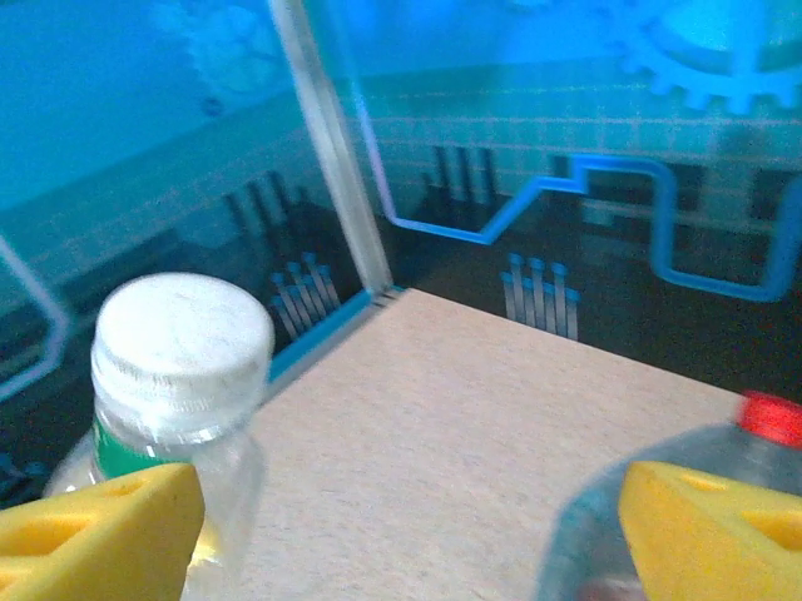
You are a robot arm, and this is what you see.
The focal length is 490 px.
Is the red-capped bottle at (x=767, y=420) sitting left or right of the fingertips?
right

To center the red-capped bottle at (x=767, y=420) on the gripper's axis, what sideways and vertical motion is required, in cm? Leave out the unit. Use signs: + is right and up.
(17.3, -8.0)

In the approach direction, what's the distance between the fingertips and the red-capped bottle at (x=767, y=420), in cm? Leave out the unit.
11.7

